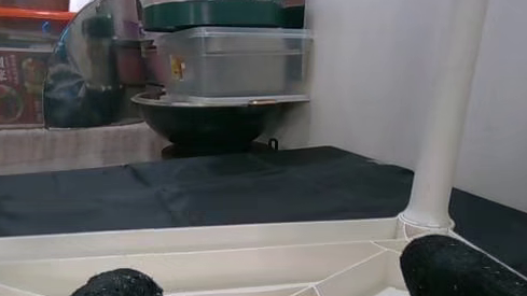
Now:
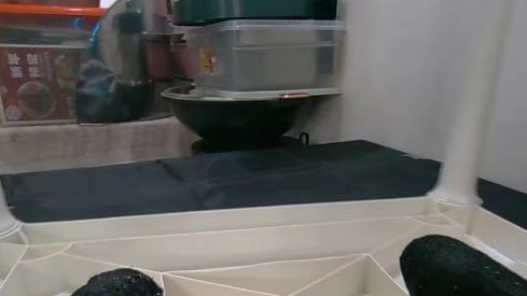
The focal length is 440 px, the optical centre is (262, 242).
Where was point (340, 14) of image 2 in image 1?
[307, 23]
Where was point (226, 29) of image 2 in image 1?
[196, 36]
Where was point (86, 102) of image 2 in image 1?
[55, 107]
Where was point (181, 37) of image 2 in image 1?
[152, 43]
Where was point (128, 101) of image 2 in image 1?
[99, 106]
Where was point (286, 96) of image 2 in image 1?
[254, 102]
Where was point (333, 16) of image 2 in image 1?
[301, 25]
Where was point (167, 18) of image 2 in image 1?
[138, 24]
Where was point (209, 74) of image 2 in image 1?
[179, 80]
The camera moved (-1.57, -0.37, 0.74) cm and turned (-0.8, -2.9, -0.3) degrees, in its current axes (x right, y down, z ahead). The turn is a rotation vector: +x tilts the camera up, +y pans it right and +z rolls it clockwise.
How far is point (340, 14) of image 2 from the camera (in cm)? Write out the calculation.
Same point in image 1: (307, 23)
Lens distortion: small
With the camera's turn undone = (307, 23) rotated by (0.8, 2.9, 0.3) degrees = (331, 14)
Disparity in x = 331 - 340 = -9 px, too small to triangulate
Depth by eye ≈ 93.5 cm
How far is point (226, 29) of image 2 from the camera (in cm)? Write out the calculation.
Same point in image 1: (196, 36)
Lens distortion: small
With the camera's turn undone = (196, 36) rotated by (0.8, 2.9, 0.3) degrees = (219, 29)
Disparity in x = 219 - 226 = -7 px, too small to triangulate
Depth by eye ≈ 87.5 cm
